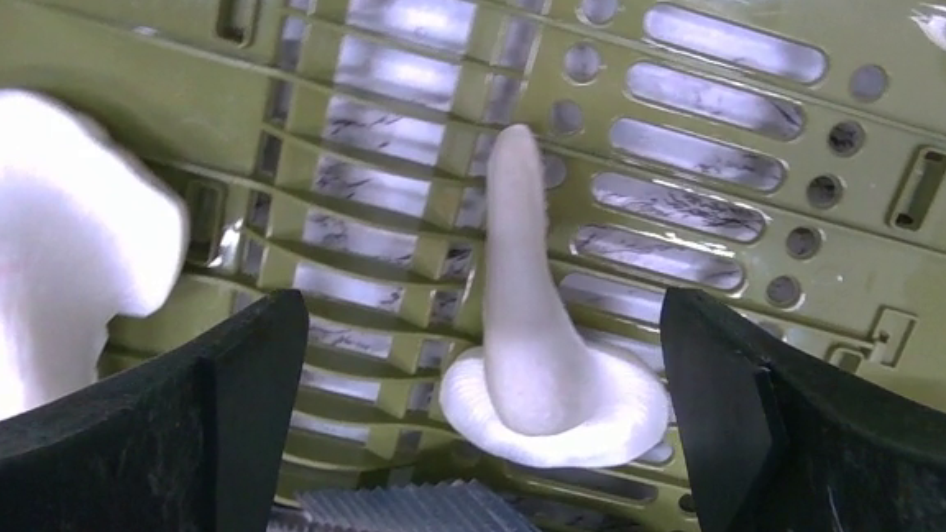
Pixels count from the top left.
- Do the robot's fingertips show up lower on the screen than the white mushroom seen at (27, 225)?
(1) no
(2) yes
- (2)
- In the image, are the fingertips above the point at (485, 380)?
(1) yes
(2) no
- (1)
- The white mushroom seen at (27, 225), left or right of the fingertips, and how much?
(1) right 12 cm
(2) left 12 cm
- (2)
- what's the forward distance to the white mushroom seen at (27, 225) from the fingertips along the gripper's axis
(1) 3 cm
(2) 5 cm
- (1)
